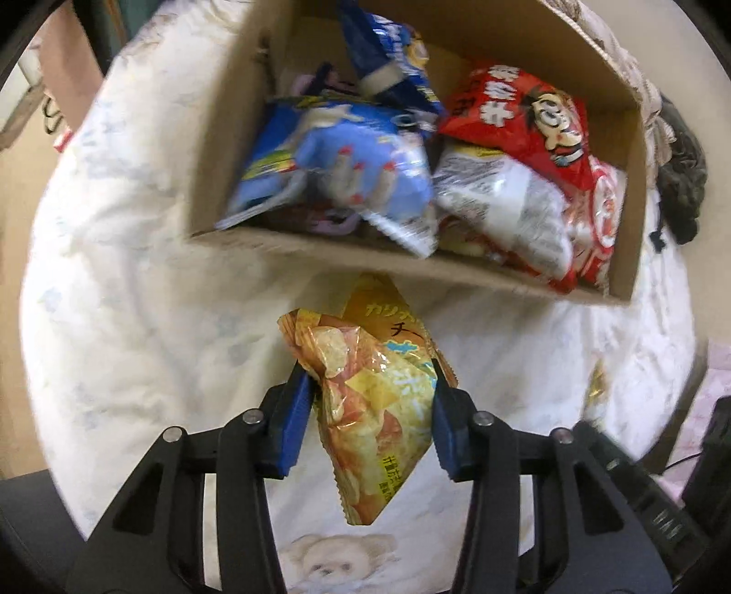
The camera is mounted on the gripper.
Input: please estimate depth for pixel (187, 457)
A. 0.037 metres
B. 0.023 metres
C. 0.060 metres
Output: C
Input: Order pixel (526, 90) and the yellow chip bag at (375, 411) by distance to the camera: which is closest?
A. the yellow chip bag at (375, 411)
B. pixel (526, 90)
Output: A
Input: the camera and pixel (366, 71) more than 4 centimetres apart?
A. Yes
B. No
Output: A
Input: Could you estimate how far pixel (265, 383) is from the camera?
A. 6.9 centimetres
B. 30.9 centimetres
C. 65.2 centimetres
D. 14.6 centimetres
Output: D
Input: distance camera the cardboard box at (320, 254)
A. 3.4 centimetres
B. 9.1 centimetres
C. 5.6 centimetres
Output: B
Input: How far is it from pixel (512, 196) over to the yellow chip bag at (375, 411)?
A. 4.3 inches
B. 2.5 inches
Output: A
